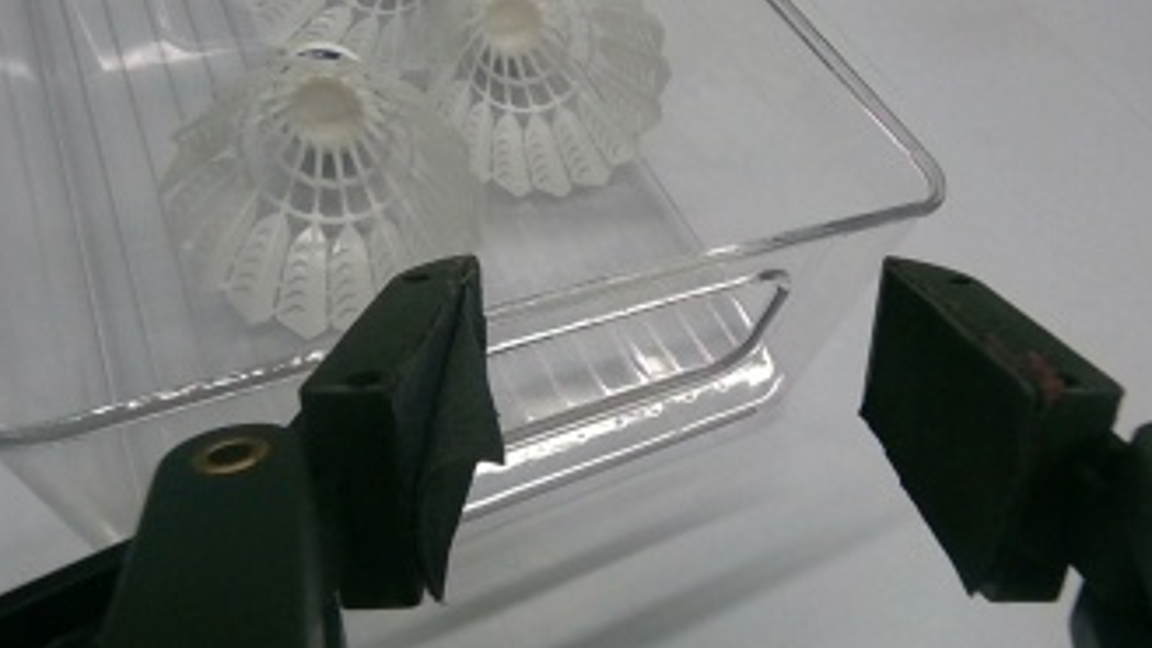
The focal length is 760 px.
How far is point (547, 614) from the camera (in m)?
0.159
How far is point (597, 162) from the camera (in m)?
0.225
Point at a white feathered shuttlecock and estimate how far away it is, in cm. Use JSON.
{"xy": [551, 75], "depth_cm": 23.4}
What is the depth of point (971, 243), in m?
0.261
